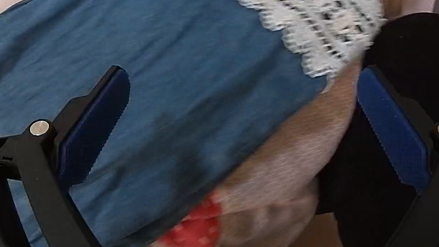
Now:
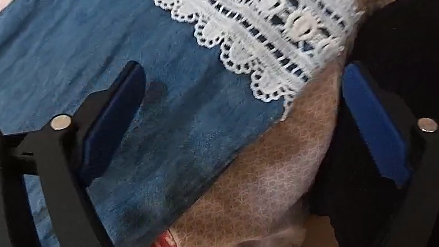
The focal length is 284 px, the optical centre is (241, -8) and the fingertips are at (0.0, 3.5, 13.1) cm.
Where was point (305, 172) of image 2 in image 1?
[331, 144]
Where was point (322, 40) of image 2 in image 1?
[357, 35]
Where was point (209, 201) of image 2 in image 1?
[255, 162]
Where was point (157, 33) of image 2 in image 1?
[227, 15]
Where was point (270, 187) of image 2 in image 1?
[303, 154]
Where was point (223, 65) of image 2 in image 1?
[283, 45]
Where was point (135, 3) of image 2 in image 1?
out of view
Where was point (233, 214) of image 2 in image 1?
[272, 175]
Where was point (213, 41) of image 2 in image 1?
[276, 26]
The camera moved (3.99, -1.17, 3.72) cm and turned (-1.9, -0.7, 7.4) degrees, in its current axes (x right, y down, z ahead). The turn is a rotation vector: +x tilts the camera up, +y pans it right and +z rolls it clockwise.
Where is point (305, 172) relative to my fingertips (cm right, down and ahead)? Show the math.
In image 1: (331, 144)
Lens distortion: too large to triangulate
Estimated depth ≈ 12.7 cm
Right of the camera ≈ 3.4 cm
Down from the camera ≈ 9.7 cm
Offset = (right, down, depth) − fingertips = (3.4, 9.7, 12.7) − (0.0, 3.5, 13.1) = (3.4, 6.2, -0.4) cm
Would the fingertips close on that exact spot? no
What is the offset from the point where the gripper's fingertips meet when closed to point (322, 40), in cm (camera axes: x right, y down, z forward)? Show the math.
In image 1: (357, 35)
Lens distortion: too large to triangulate
Estimated depth ≈ 13.3 cm
Right of the camera = (x − centre x) × depth ÷ focal length = (322 − 241) × 13.3 ÷ 284 = 3.8 cm
Down from the camera = (y − centre y) × depth ÷ focal length = (40 − (-8)) × 13.3 ÷ 284 = 2.2 cm
Offset = (right, down, depth) − fingertips = (3.8, 2.2, 13.3) − (0.0, 3.5, 13.1) = (3.8, -1.3, 0.2) cm
Would the fingertips close on that exact spot? maybe
